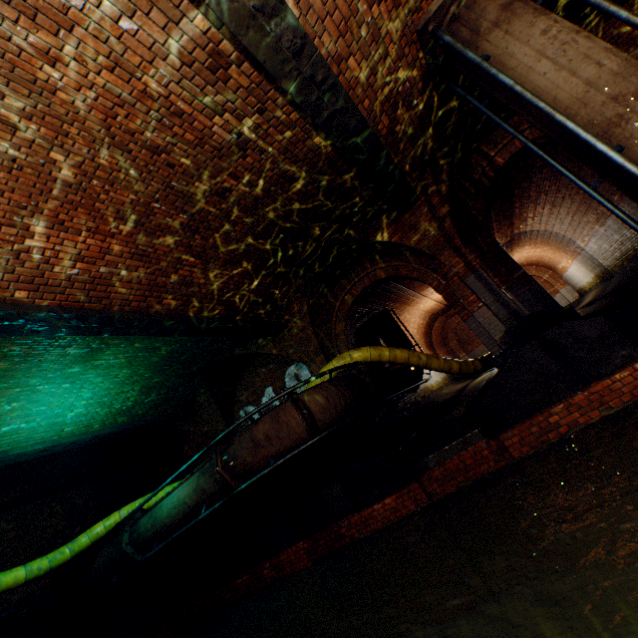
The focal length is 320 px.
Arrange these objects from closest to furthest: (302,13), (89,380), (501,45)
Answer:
(302,13) → (501,45) → (89,380)

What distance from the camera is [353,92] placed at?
4.64 metres

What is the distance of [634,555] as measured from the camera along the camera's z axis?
4.75m

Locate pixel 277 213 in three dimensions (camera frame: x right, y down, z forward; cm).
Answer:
(-81, -206, 626)

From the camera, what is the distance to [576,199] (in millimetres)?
11961

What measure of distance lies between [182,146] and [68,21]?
1.53 meters

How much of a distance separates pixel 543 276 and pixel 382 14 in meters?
25.3

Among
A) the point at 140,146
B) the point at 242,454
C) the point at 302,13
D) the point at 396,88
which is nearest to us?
the point at 302,13

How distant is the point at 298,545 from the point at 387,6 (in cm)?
1037

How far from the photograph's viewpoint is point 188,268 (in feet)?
19.9

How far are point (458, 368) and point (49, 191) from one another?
8780 mm

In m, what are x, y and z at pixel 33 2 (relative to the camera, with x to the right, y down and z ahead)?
(-2.35, -2.61, 2.63)

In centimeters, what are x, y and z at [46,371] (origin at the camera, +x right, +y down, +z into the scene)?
(-546, 105, 638)

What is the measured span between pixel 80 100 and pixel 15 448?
8.04 m

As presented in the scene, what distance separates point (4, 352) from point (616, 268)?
819 inches

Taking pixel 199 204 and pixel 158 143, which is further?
pixel 199 204

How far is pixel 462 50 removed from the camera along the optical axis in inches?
174

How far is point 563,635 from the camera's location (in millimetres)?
5270

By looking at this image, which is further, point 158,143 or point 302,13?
point 158,143

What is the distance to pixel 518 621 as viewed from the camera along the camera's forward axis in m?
5.59

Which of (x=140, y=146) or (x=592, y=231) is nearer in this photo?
(x=140, y=146)

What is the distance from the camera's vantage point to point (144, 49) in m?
3.18

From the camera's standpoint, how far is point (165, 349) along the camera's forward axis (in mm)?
7855
